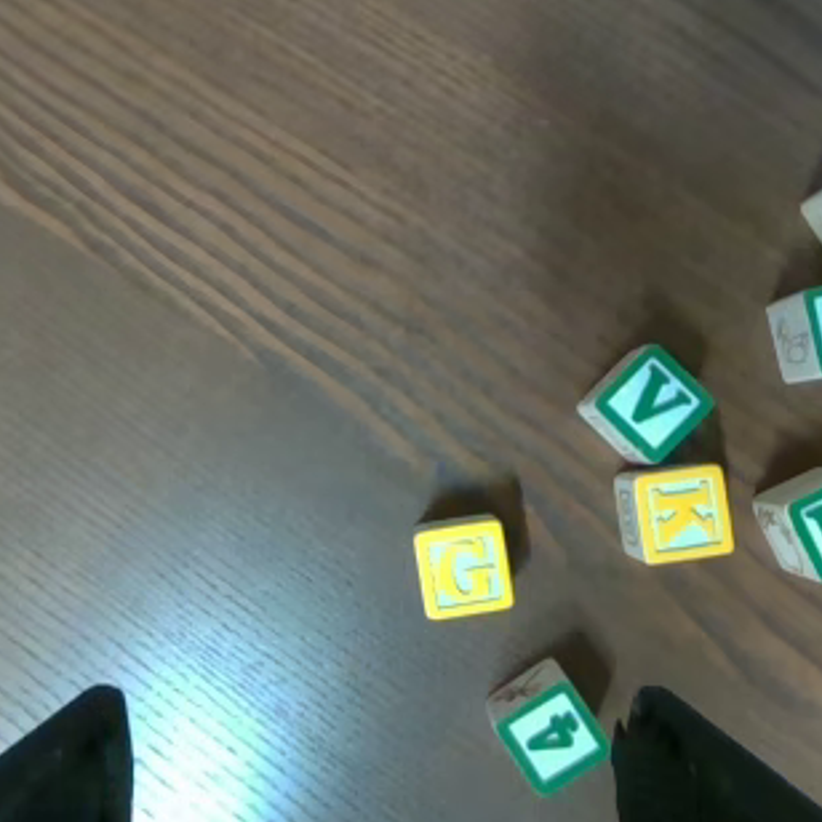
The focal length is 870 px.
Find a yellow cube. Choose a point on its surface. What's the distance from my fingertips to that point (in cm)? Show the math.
Where the fingertips would meet: pixel (356, 737), depth ≈ 9.5 cm
Yellow cube: pixel (463, 577), depth ≈ 29.3 cm
Forward = object depth - fingertip depth = 29.3 - 9.5 = 19.8 cm
Right of the fingertips ≈ 3.4 cm
Down from the fingertips ≈ 1.6 cm
Straight-line distance = √(forward² + right² + down²) = √(19.8² + 3.4² + 1.6²) = 20.2 cm
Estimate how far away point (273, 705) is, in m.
0.326
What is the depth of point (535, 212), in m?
0.325
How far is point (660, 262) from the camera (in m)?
0.323
